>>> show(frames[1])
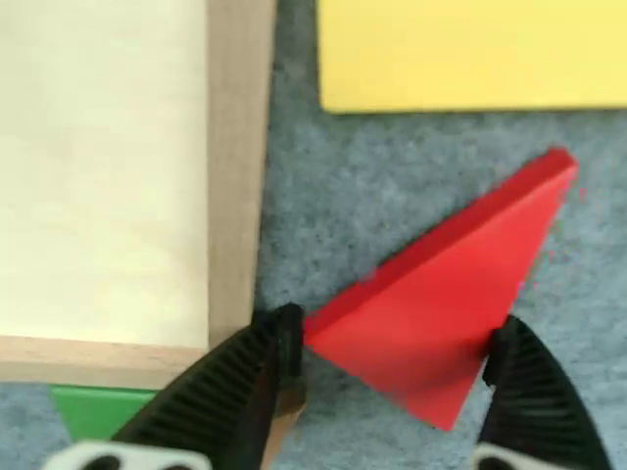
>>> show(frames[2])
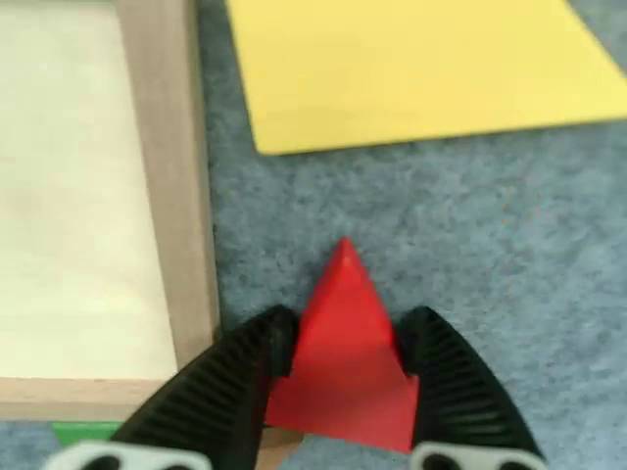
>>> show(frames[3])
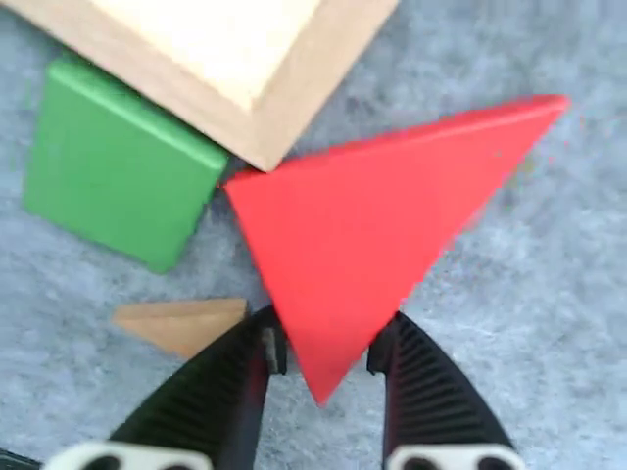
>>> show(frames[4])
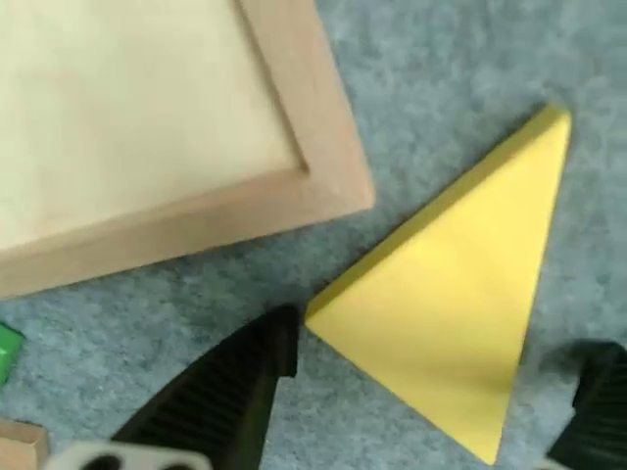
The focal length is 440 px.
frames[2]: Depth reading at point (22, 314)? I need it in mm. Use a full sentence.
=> Point (22, 314) has a depth from the camera of 113 mm.
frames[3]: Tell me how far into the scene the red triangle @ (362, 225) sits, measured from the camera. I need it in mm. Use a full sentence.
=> The red triangle @ (362, 225) lies at roughly 97 mm from the camera.
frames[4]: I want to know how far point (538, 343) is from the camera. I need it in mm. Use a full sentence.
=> Point (538, 343) has a depth from the camera of 108 mm.
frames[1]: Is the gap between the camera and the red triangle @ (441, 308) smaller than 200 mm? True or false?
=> true
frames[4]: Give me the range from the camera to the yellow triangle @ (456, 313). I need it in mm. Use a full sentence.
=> The scene depth at the yellow triangle @ (456, 313) is 95 mm.
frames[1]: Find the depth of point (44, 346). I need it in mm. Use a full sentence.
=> The range from the camera to point (44, 346) is 115 mm.
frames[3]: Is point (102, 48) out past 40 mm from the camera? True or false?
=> true
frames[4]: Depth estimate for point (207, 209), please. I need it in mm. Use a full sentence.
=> The z-distance from the camera to point (207, 209) is 93 mm.
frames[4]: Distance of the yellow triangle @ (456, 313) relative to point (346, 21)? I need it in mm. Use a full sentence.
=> The Euclidean distance from point (346, 21) to the yellow triangle @ (456, 313) measures 62 mm.
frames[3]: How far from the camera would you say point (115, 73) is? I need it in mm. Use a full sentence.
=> The depth of point (115, 73) is 84 mm.
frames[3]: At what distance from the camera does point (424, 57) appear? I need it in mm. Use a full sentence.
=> Point (424, 57) sits 88 mm from the camera.
